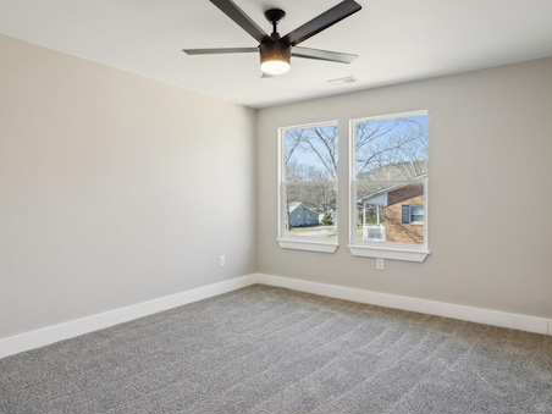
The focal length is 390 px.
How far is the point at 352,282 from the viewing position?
15.0 ft

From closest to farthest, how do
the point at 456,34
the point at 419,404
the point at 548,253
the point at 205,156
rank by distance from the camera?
1. the point at 419,404
2. the point at 456,34
3. the point at 548,253
4. the point at 205,156

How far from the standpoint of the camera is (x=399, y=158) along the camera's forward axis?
14.1 feet

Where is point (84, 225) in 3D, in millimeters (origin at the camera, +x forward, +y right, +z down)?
(3469, -1727, 161)

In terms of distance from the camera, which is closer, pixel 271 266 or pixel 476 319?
pixel 476 319

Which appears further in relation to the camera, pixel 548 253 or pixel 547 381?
pixel 548 253

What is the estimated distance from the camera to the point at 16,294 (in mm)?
3017

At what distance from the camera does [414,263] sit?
411cm

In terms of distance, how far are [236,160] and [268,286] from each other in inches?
67.7

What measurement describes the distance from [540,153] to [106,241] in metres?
4.02

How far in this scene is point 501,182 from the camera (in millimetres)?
3600

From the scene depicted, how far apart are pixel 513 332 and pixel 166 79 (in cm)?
411

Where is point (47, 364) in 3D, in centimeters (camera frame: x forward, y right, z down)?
(282, -166, 114)

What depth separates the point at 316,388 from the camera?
250cm

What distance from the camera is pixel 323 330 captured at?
3.54m

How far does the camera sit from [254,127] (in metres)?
5.33

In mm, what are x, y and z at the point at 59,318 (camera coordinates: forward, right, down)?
(3295, -1844, 941)

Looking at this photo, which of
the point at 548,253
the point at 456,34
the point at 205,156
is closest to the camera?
the point at 456,34

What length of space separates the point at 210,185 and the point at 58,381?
104 inches

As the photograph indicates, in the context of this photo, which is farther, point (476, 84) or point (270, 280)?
point (270, 280)

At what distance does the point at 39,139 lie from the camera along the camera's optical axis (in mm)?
3132

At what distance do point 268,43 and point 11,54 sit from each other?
2.09m

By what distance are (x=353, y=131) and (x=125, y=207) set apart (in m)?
2.70
